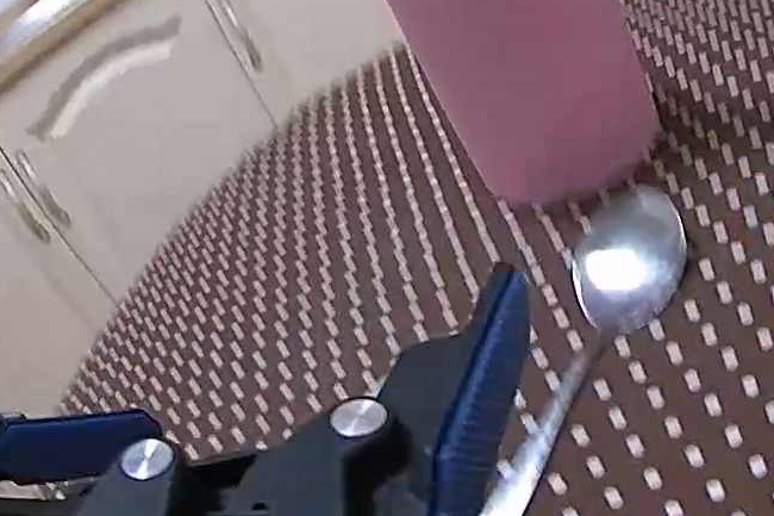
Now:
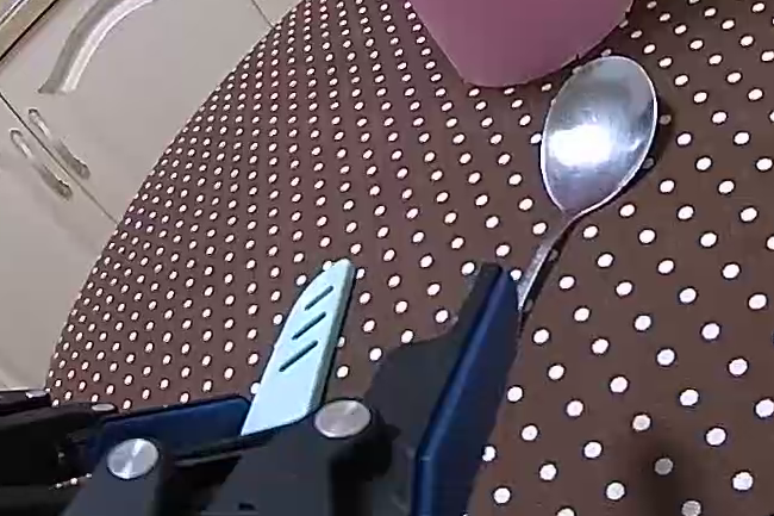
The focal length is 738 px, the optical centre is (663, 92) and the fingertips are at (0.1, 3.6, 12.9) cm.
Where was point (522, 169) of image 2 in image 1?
[557, 288]
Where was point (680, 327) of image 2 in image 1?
[707, 435]
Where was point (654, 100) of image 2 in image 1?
[681, 234]
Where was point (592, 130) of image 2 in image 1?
[624, 257]
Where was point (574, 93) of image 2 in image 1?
[607, 222]
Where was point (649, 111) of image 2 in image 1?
[677, 244]
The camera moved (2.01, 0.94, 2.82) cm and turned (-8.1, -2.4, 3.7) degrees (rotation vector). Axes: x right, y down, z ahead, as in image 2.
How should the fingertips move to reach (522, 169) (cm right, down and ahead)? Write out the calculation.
Match in image 1: (557, 288)
Lens distortion: small
With the camera's turn undone = (557, 288) rotated by (8.1, 2.4, -3.7) degrees = (600, 184)
Disparity in x = 600 - 522 = 78 px
Pixels from centre = 600 - 663 = -63 px
Depth = (focal length * move right - pixels from centre * move ahead) / disparity = (738 * 2.01 - (-63) * 2.82) / 78 = (1483.38 - (-177.66)) / 78 = 1661.04 / 78 = 21.3 cm
Right of the camera ≈ -4.2 cm
Down from the camera ≈ 2.3 cm
From the fingertips = (right, down, depth) - fingertips = (-4.2, 2.3, 21.3) - (0.1, 3.6, 12.9) = (-4.3, -1.3, 8.4) cm
Would closing now pinch that exact spot? no
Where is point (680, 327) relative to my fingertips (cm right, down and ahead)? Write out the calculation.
Match in image 1: (707, 435)
Lens distortion: noticeable, but triangulation still works here
With the camera's turn undone = (707, 435) rotated by (8.1, 2.4, -3.7) degrees = (753, 312)
Disparity in x = 753 - 680 = 73 px
Pixels from centre = 753 - 663 = 90 px
Depth = (focal length * move right - pixels from centre * move ahead) / disparity = (738 * 2.01 - 90 * 2.82) / 73 = (1483.38 - 253.8) / 73 = 1229.58 / 73 = 16.8 cm
Right of the camera ≈ 0.4 cm
Down from the camera ≈ 5.5 cm
From the fingertips = (right, down, depth) - fingertips = (0.4, 5.5, 16.8) - (0.1, 3.6, 12.9) = (0.3, 1.9, 3.9) cm
Would closing now pinch that exact spot? no
